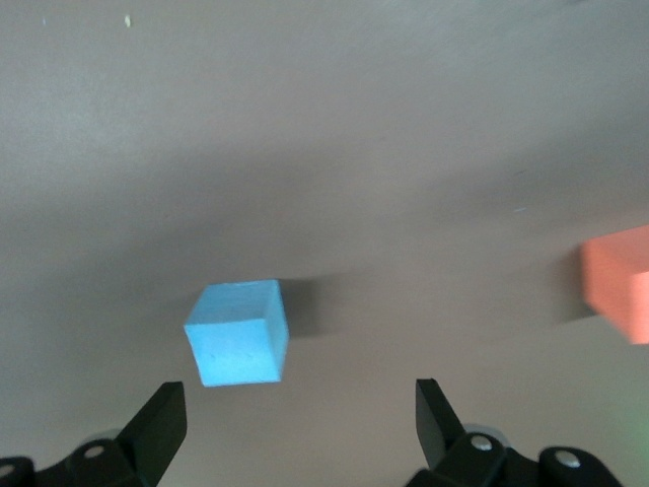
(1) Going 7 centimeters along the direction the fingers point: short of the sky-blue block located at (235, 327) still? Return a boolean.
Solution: True
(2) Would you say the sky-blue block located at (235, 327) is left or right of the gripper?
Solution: Left.
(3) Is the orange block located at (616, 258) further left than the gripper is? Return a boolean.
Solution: False
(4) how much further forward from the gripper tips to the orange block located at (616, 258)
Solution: 126 millimeters.
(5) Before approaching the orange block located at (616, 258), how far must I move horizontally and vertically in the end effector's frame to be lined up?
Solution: Right 226 millimeters, then up 35 millimeters.
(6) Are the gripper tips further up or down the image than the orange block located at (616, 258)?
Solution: Down.
